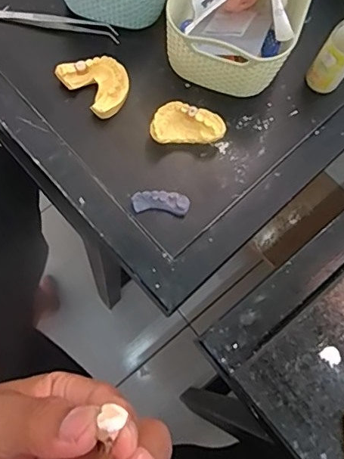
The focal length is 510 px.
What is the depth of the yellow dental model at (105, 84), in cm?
49.6
